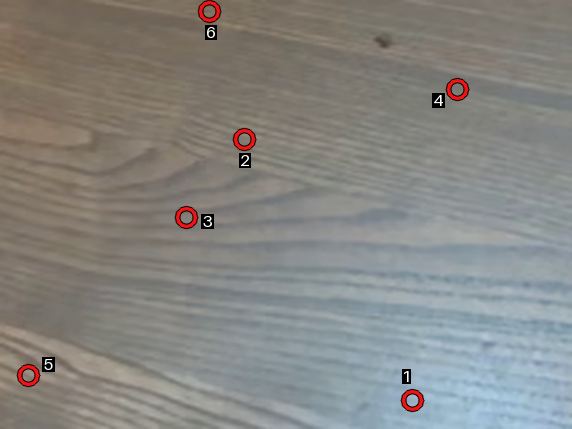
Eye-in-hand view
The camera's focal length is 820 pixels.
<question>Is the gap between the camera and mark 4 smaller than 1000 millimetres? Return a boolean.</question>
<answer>True</answer>
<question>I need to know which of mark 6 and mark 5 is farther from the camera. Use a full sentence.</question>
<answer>Ranking mark 6 and mark 5 by depth, the farther comes out as mark 6.</answer>
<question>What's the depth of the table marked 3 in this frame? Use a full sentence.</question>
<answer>The distance from the camera to the table marked 3 is 458 millimetres.</answer>
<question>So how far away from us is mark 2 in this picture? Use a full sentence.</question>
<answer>In camera coordinates, mark 2 has a depth of 475 millimetres.</answer>
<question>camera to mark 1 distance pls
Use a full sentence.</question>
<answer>From the viewpoint of this photo, mark 1 is 426 millimetres away.</answer>
